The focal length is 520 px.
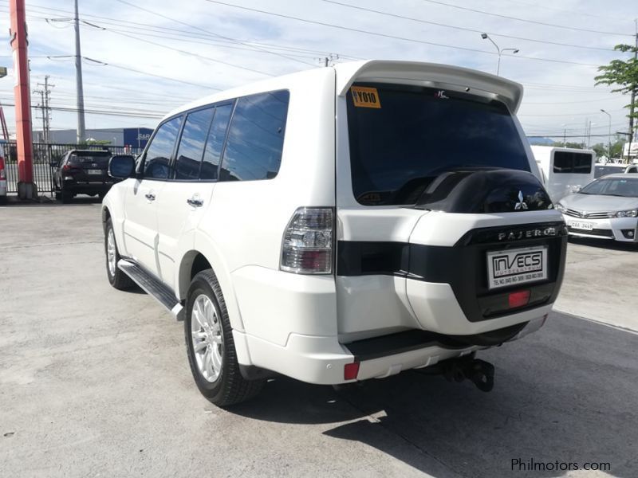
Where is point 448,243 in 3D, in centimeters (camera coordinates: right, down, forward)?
(61, 2, 246)

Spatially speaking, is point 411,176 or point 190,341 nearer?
point 411,176

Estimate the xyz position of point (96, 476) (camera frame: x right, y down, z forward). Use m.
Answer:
(-1.11, 1.18, 2.58)

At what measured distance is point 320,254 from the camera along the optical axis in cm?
250

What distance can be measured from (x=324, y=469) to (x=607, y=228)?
379 inches

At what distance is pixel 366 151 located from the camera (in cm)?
266

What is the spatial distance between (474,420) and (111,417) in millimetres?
2232

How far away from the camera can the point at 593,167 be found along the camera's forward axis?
18625 mm

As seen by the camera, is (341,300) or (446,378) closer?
(341,300)

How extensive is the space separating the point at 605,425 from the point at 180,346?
3143 mm

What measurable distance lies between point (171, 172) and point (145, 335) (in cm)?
149

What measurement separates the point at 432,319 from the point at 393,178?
29.4 inches

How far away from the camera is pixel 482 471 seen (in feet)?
8.84

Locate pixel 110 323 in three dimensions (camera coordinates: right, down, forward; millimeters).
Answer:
(-1955, 796, 4867)

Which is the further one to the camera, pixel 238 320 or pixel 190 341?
pixel 190 341

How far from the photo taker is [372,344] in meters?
2.60

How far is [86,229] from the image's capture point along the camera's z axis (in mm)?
11188

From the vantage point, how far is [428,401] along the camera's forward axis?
11.4 feet

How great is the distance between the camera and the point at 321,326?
2.47 metres

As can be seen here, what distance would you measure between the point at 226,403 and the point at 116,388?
35.9 inches

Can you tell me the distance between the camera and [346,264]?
251 centimetres
